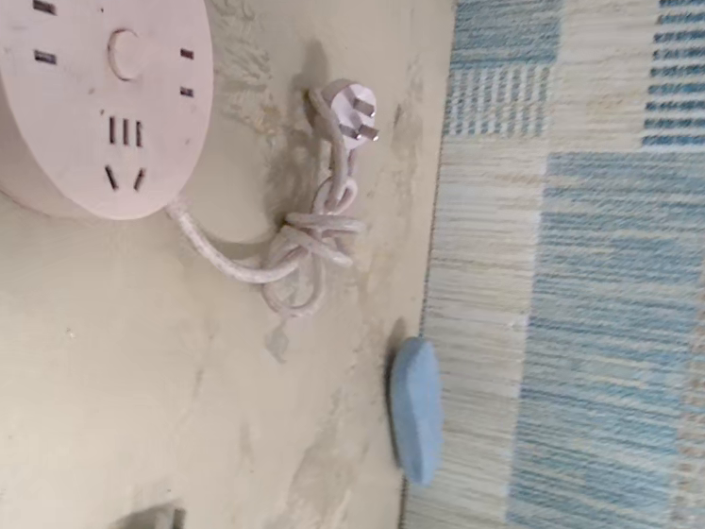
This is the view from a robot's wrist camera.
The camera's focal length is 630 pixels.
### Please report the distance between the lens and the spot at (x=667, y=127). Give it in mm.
Approximately 635 millimetres.

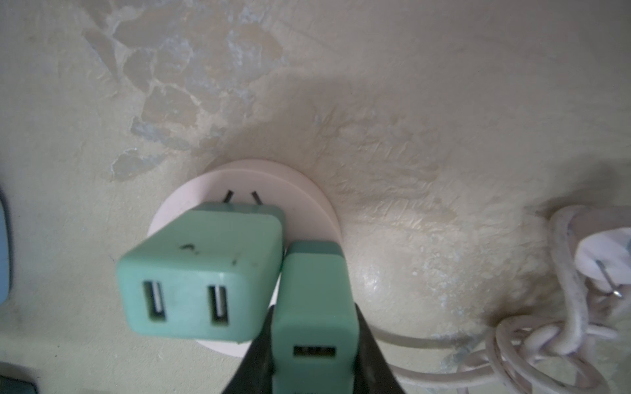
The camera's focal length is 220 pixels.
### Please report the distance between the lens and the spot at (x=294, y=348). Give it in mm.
Approximately 74 millimetres.

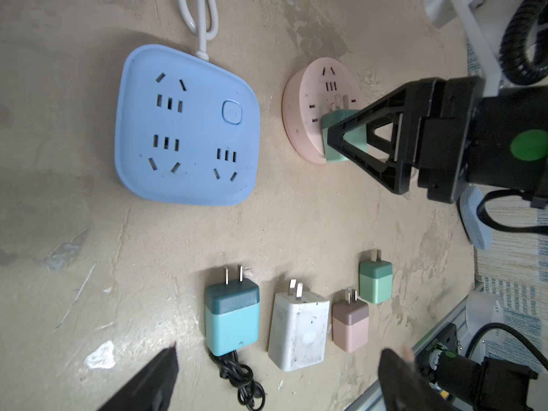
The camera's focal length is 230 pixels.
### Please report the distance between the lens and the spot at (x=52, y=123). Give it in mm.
Approximately 138 millimetres.

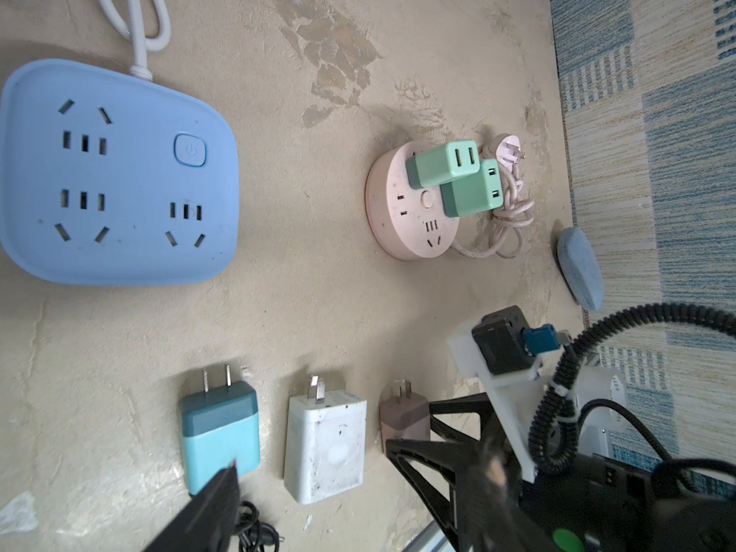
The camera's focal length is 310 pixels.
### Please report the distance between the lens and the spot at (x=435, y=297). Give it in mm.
Approximately 323 millimetres.

